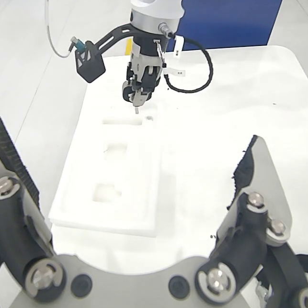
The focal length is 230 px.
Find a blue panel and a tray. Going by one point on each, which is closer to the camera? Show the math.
Blue panel: at (235, 11), depth ≈ 64.2 cm
Tray: at (111, 174), depth ≈ 46.5 cm
Comparison: 46.5 < 64.2
Answer: tray
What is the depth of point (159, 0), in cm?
29.4
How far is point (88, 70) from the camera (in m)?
0.33
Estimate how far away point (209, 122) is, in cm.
54.0
